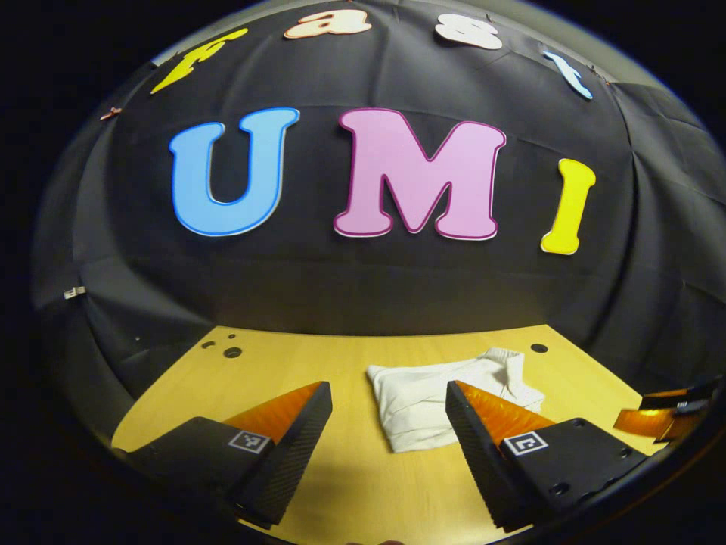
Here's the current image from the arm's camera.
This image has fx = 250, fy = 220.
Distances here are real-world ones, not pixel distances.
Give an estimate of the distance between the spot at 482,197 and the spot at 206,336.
85.7 centimeters
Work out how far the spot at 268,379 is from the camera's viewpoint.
46.2 centimeters
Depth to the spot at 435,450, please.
27.3 centimeters
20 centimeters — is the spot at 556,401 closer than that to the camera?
no
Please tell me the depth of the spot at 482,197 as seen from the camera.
44.6 centimeters
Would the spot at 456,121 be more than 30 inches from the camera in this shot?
no
